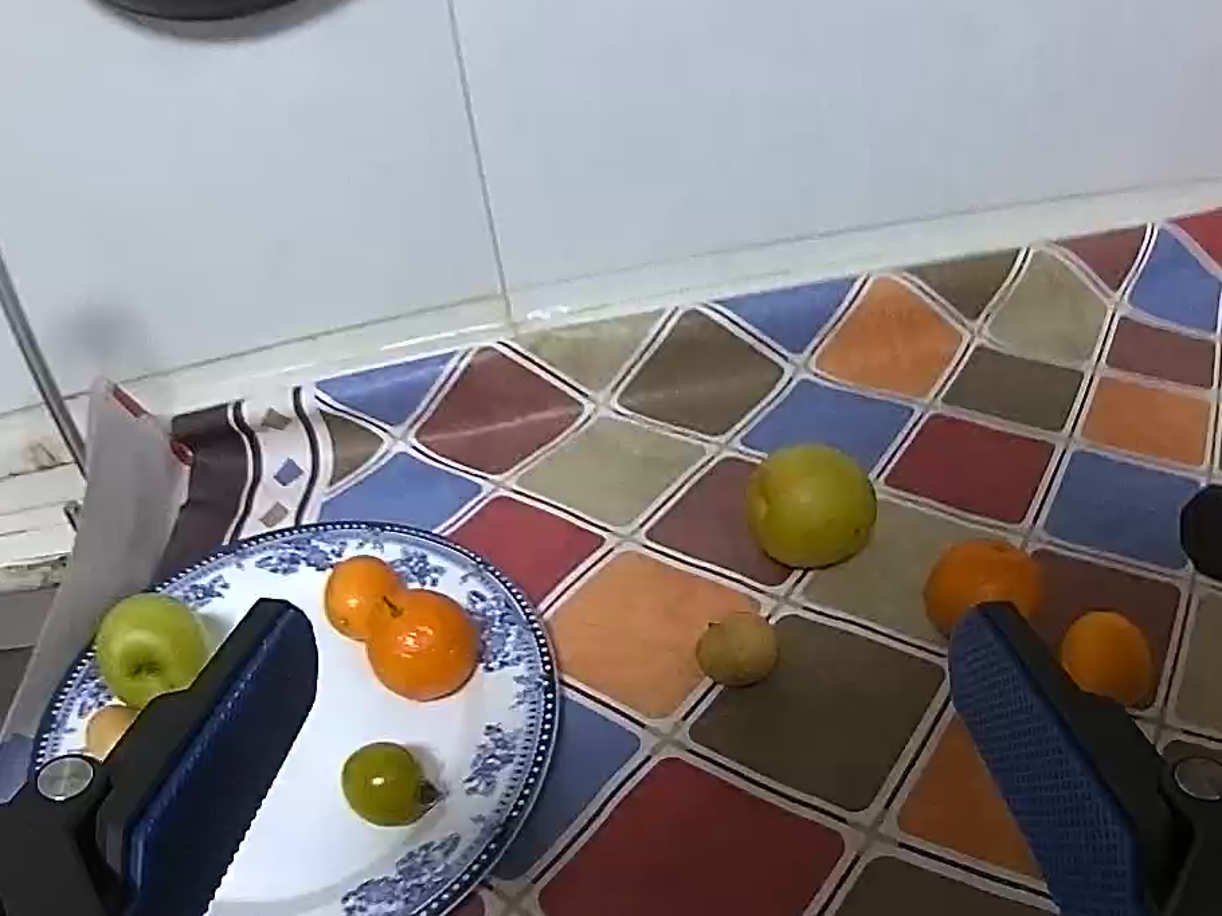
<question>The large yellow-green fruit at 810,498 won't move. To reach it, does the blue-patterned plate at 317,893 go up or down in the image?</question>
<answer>Up</answer>
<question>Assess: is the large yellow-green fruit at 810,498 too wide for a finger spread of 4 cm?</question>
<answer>Yep</answer>
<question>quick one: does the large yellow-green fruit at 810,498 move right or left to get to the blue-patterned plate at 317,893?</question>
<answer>Left</answer>
